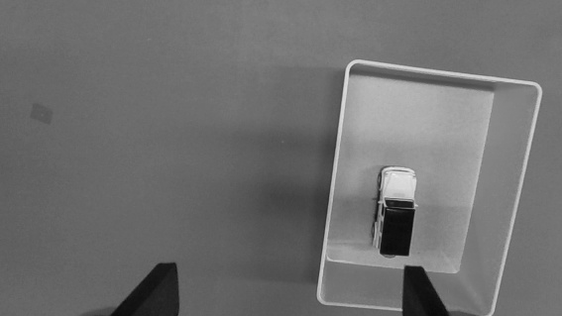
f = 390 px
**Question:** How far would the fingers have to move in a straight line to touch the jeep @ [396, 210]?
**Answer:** Around 38.7cm.

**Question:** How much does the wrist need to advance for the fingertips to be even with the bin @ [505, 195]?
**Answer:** Around 33.3cm.

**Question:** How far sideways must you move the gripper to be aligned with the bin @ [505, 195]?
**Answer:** Right 26.0cm.

